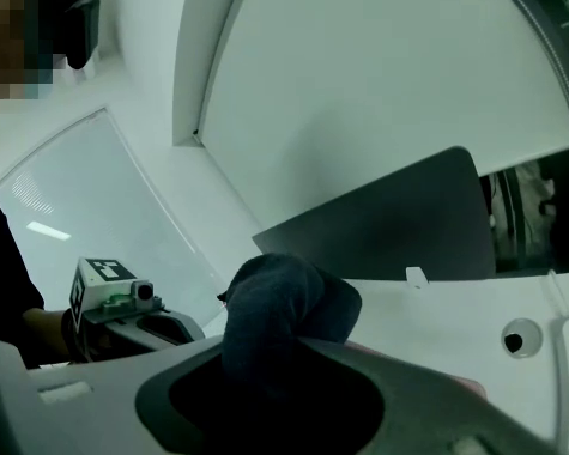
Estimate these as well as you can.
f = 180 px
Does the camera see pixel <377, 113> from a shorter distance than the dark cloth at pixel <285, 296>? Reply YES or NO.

NO

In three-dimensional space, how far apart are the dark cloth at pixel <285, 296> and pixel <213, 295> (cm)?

97.1 centimeters

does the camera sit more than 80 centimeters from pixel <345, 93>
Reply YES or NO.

NO

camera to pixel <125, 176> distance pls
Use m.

0.827 meters

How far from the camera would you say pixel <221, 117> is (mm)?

774 millimeters

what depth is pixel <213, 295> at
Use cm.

91.7 centimeters

